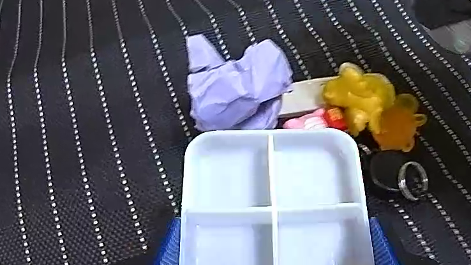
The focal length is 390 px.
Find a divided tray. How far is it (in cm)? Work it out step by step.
Pixel: (273, 227)
Endpoints: (181, 219), (367, 215)
Size in the image = √((367 − 181)² + (219 − 215)²) = 186 px
True size ≈ 5.6 cm
Depth = focal length × true size ÷ size in the image = 390 × 5.6 ÷ 186 = 11.7 cm
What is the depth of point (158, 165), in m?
0.194
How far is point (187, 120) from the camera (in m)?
0.211
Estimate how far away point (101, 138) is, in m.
0.199
